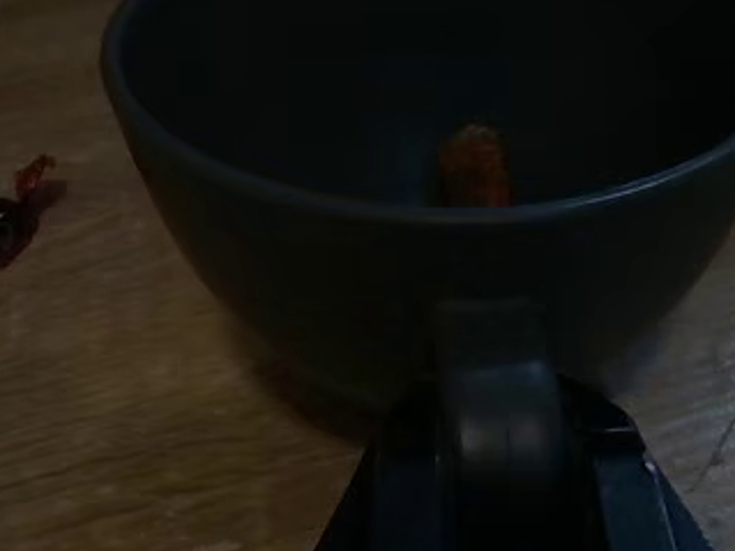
point (x=639, y=376) camera depth: 7 in
camera depth of point (x=160, y=180): 5 in
point (x=296, y=261) depth estimate: 4 in
farther from viewpoint point (x=508, y=222) vs point (x=65, y=466): point (x=65, y=466)
